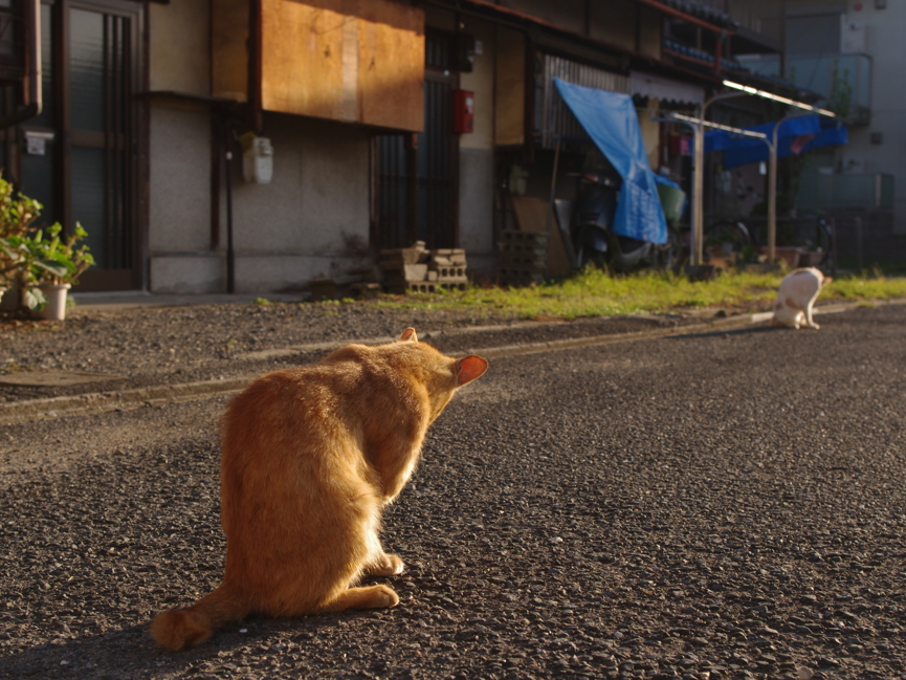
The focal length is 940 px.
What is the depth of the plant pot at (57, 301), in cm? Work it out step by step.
Edge pixels: (55, 284), (55, 320)
Physical span ≈ 36.4 cm
Apparent span = 320 − 284 = 36 px
Depth = focal length × physical span ÷ apparent span = 940 × 36.4 ÷ 36 = 950.4 cm
